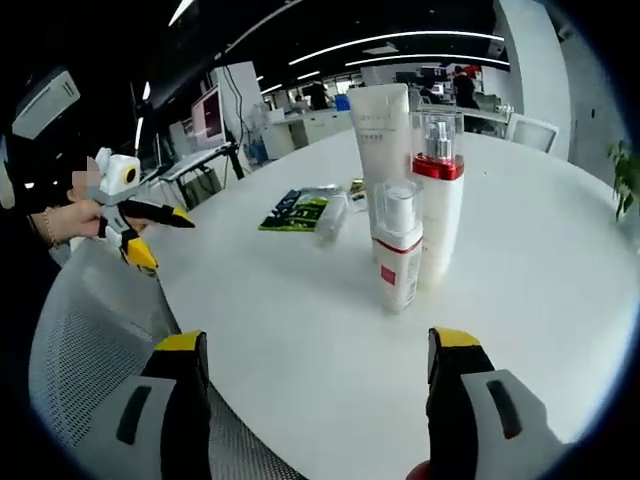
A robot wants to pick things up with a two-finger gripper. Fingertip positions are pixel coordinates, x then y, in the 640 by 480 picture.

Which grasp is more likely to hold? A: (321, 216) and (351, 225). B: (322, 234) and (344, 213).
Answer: A

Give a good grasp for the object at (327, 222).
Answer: [[317, 218], [352, 231]]

